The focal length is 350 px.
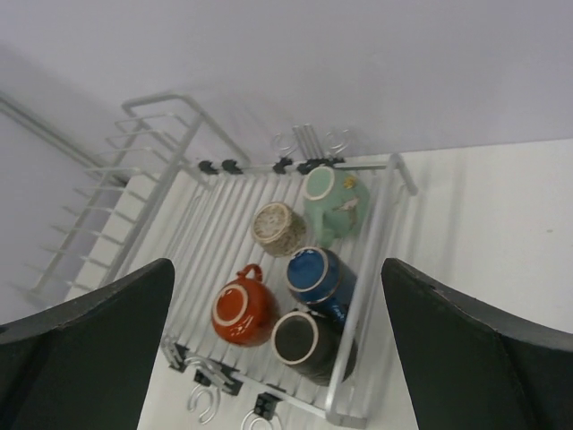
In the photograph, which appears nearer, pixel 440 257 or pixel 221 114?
pixel 440 257

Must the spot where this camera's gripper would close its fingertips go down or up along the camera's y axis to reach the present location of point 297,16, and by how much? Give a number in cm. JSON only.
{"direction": "up", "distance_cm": 24.0}

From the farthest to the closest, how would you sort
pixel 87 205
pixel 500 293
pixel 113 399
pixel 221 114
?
pixel 221 114 → pixel 87 205 → pixel 500 293 → pixel 113 399

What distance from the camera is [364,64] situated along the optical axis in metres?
0.410

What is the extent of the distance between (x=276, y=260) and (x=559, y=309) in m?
0.352

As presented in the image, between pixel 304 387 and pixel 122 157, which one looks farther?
pixel 122 157

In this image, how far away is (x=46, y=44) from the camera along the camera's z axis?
545 mm

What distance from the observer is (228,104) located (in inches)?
21.71

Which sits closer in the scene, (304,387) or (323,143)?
(304,387)

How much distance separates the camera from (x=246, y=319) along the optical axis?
0.402m

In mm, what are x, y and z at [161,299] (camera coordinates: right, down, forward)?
(-48, 31, 134)

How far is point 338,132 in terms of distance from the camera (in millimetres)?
531

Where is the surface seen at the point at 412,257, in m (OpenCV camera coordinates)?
(0.159, 0.050, 0.443)

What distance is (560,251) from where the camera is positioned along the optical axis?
0.366 m

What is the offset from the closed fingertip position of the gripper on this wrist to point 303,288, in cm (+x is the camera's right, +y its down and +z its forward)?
(2.0, 5.0, 20.2)

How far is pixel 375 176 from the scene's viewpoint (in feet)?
1.621

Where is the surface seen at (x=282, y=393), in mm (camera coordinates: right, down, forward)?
(-4, 184, 365)

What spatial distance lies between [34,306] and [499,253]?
36.35 inches

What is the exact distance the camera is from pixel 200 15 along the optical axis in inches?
16.37

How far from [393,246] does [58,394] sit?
0.433m

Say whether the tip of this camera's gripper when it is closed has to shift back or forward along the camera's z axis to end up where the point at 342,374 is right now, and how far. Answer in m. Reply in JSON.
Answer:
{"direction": "forward", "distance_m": 0.176}

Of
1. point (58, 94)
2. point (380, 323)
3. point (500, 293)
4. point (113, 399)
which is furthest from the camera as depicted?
point (58, 94)

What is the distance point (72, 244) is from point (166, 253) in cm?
32.8

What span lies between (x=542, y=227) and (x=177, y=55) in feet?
1.659

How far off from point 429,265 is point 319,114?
25.8 cm

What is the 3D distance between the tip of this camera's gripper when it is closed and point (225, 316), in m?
0.290

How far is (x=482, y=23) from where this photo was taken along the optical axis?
1.088ft
